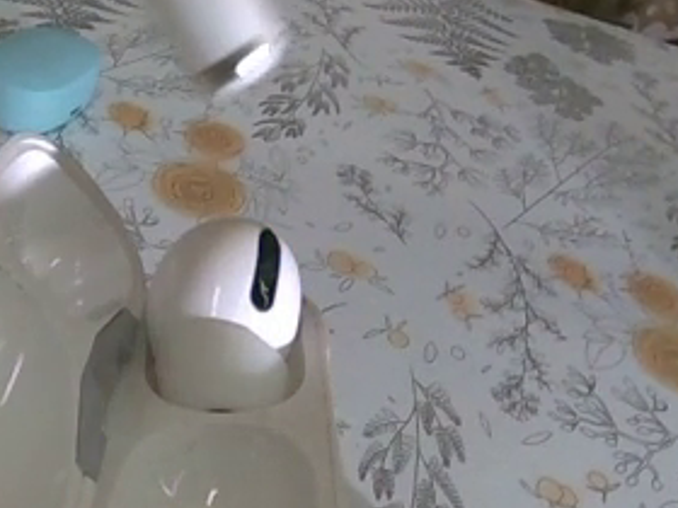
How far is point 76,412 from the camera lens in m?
0.069

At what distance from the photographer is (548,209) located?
0.458 metres

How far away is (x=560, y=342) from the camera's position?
1.247 feet

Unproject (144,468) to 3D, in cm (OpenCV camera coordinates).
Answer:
(-1.4, 1.6, 6.8)

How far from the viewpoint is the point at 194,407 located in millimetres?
79

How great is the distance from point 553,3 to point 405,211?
1.231ft

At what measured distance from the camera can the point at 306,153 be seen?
1.416ft

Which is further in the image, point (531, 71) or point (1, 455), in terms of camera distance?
point (531, 71)

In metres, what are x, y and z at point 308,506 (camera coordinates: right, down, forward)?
(-0.002, 0.018, 0.068)

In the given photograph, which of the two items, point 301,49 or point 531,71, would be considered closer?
point 301,49

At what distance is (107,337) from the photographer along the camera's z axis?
0.259 ft

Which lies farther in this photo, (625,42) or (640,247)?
(625,42)

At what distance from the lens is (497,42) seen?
595 millimetres

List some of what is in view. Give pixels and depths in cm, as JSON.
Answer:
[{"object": "light-blue pebble", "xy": [42, 78], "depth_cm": 36.9}]

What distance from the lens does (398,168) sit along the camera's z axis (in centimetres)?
44.5

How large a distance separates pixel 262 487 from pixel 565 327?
334 mm

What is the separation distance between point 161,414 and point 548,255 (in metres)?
0.367
